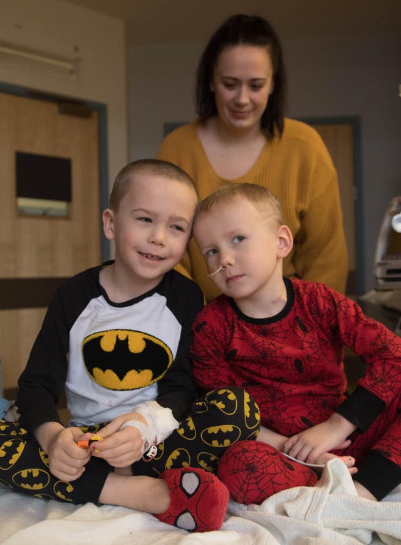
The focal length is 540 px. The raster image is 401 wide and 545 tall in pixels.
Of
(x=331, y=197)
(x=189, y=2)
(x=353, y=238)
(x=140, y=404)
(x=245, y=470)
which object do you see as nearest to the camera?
(x=245, y=470)

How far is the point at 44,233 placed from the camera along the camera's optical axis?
3818mm

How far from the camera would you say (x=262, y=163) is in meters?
1.69

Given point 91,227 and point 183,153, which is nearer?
point 183,153

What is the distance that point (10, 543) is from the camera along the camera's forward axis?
853 millimetres

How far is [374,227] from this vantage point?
189 inches

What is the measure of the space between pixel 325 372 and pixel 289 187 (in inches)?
26.3

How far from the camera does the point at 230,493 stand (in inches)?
39.9

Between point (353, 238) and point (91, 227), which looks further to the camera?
point (353, 238)

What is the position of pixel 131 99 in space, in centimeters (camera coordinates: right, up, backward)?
(-61, 153, -475)

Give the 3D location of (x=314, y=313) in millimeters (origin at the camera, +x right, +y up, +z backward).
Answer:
(264, -94, -1237)

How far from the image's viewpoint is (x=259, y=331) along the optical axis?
1229 mm

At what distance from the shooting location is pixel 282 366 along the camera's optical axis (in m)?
1.22

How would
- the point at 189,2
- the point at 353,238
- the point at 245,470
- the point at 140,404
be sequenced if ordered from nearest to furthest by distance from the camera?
the point at 245,470 → the point at 140,404 → the point at 189,2 → the point at 353,238

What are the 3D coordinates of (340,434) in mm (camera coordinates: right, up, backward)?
(291, -337, -1113)

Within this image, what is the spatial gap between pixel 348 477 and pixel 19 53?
3.45 metres

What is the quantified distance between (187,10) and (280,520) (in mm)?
3934

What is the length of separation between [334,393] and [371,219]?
3805mm

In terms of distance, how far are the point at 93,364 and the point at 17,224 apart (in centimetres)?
272

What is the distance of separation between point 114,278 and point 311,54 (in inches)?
162

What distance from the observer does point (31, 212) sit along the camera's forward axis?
375 centimetres

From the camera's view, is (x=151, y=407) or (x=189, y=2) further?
(x=189, y=2)

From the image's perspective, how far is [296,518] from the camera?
2.94ft
